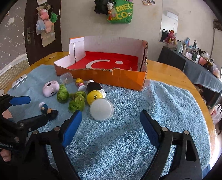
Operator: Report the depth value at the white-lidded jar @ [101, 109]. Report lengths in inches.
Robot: Depth: 5.2 in.
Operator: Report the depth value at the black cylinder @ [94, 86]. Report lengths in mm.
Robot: About 183 mm.
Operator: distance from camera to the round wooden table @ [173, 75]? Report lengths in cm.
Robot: The depth is 32.0 cm.
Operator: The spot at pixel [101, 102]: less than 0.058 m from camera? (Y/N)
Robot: N
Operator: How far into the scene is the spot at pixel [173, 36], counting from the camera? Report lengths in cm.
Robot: Approximately 82.4 cm.
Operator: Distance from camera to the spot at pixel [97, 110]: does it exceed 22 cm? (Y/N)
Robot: N
